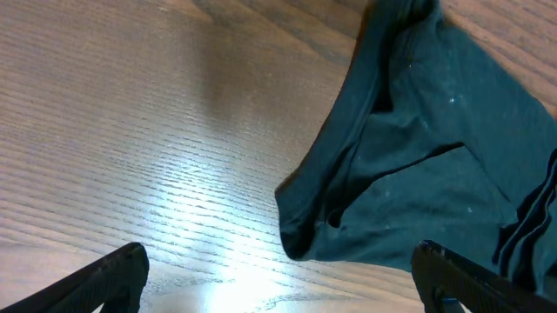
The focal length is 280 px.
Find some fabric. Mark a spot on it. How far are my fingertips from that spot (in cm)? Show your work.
Where the fingertips would meet: at (278, 257), depth ≈ 9.5 cm
Fabric: at (428, 166), depth ≈ 22.5 cm
Ahead = object depth − fingertip depth = 22.5 − 9.5 = 13.0 cm
Right of the fingertips ≈ 11.9 cm
Down from the fingertips ≈ -2.6 cm
Distance = √(ahead² + right² + down²) = √(13.0² + 11.9² + (-2.6)²) = 17.8 cm
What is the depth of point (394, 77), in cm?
20.5
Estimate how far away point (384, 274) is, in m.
0.244
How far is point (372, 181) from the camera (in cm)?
22.2
